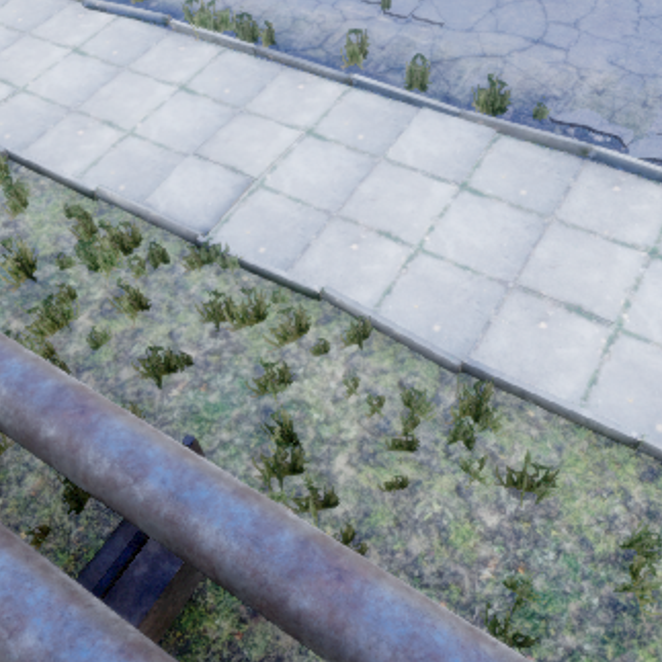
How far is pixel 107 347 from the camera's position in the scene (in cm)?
622

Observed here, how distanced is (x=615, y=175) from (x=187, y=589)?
19.2 ft

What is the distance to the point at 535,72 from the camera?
8103 millimetres

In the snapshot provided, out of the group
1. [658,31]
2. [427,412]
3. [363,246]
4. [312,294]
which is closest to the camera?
[427,412]

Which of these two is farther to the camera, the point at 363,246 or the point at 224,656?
the point at 363,246

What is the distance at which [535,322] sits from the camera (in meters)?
6.03

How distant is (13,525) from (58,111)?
5482mm

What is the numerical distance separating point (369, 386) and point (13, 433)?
2.85 metres

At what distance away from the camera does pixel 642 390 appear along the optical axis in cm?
558

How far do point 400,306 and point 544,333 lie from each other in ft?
4.33

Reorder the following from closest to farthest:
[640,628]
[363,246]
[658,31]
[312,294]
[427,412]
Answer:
[640,628] < [427,412] < [312,294] < [363,246] < [658,31]

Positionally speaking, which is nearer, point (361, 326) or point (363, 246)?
point (361, 326)

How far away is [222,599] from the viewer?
487 centimetres

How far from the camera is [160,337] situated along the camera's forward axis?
6.24 m

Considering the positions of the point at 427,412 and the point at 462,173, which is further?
the point at 462,173

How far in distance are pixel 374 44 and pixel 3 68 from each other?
5.19 metres

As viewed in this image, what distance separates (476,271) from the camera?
6.42m

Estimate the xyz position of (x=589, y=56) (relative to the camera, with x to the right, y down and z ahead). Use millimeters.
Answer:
(3235, -3457, 8212)

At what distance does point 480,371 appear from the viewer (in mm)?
5642

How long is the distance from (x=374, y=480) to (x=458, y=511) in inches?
27.1

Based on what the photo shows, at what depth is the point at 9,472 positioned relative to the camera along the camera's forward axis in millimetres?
5562

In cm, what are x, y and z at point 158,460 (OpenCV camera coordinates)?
(-109, 81, 413)

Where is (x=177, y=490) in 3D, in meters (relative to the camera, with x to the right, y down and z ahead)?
(-0.94, 0.97, 3.99)
